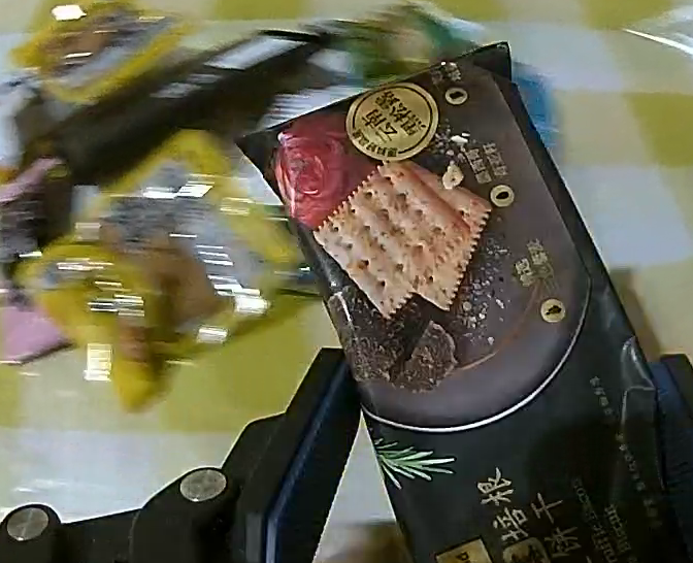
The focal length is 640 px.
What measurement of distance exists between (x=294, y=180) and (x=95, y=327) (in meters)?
0.124

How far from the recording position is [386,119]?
12.7 centimetres

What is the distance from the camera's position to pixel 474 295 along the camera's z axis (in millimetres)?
113

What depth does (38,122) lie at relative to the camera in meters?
0.255

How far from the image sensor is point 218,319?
227mm

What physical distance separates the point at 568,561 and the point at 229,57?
24.5 centimetres

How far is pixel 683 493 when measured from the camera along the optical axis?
0.084m

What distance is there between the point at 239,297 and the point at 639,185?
0.623 ft

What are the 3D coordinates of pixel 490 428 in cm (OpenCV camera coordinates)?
(2.4, 2.5, 10.5)

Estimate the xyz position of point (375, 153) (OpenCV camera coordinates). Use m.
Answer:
(0.006, -0.025, 0.126)

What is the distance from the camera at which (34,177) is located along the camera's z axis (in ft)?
0.796

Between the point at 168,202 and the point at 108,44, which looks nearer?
the point at 168,202

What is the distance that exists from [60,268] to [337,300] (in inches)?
5.77

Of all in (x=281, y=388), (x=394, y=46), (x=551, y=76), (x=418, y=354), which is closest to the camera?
(x=418, y=354)

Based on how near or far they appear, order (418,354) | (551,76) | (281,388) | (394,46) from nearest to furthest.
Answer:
(418,354) < (281,388) < (394,46) < (551,76)

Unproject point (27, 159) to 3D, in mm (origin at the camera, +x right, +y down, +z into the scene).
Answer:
(-143, -47, 251)

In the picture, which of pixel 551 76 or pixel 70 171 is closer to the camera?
pixel 70 171

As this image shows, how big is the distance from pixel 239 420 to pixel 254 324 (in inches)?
1.47

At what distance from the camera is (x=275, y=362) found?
22.9 centimetres

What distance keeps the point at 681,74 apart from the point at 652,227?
12.2 cm

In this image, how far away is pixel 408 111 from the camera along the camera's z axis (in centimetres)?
12.6

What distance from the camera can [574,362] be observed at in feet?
0.346

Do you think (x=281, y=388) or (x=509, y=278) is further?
(x=281, y=388)
